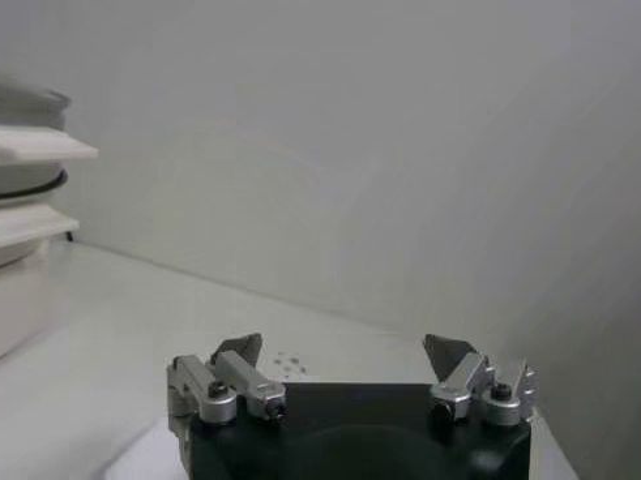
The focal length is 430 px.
[request] depth of the point at (633, 273)
Use inches. No need to be exact. Don't use digits.
[reply] Twenty-one inches.
[request] How far back from the lens is the point at (605, 381) in inches? No need to be exact. Don't use digits.
[reply] Twenty-three inches.
[request] Would you say the point at (99, 425) lies more than 29 inches from where the camera is?
[reply] No.
[request] Which one's further back, the point at (240, 444) or the point at (473, 60)?
[reply] The point at (473, 60).
[request] Distance between the point at (633, 273) and the point at (99, 425) please
Use inches. No need to be exact. Don't use digits.
[reply] Twenty-four inches.
[request] How far is the point at (414, 312) from where the picture was taken in inches? No need to be exact. Don't use digits.
[reply] Twenty-four inches.
[request] If I'm looking through this camera, how far away is the point at (218, 235) in inches? No need to be exact. Don't use digits.
[reply] Twenty-four inches.
